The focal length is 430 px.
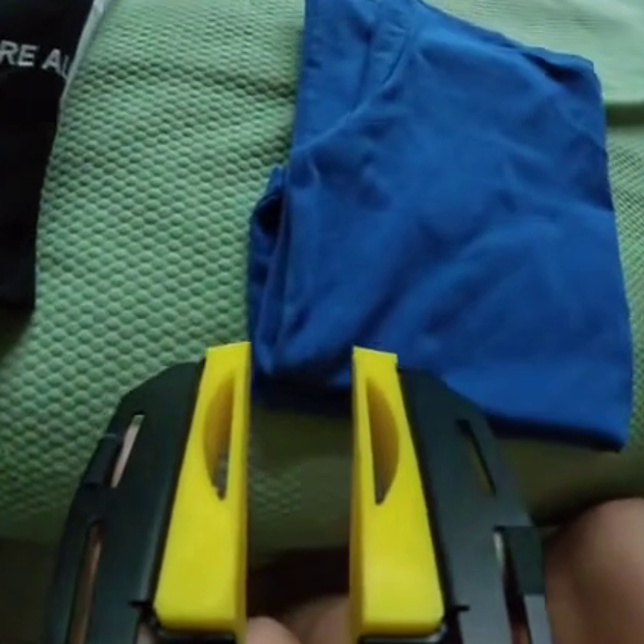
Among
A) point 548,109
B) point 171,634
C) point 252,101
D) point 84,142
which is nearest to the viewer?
point 171,634

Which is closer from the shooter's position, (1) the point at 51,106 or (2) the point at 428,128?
(1) the point at 51,106

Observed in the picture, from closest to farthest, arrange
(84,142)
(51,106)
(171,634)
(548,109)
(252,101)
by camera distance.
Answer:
(171,634) → (51,106) → (84,142) → (252,101) → (548,109)

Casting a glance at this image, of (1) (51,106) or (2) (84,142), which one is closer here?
(1) (51,106)

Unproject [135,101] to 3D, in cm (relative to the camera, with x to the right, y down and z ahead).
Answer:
(-11.0, -13.6, 22.7)

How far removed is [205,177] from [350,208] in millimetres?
82

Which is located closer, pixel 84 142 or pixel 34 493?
pixel 34 493

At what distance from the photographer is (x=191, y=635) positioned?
56 millimetres

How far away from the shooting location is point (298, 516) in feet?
0.66

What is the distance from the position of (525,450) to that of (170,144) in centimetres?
27.0

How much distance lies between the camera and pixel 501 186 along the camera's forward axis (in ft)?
0.84

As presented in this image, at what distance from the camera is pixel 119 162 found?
21.7 centimetres

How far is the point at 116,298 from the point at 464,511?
18.6 cm

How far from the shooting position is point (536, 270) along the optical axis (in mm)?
243

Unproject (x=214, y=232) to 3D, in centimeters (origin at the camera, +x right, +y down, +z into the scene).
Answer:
(-5.6, -4.8, 22.1)

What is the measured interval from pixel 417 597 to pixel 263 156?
0.23m

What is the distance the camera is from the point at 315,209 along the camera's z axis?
21.6 cm

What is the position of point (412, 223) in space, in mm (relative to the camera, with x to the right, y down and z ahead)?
(49, -54, 228)

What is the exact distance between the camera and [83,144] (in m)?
0.21

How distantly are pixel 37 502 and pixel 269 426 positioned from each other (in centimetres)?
13.5

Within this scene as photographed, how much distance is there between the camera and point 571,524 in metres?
0.25

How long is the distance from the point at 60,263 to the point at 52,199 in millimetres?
42

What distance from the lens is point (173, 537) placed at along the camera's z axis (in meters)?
0.07
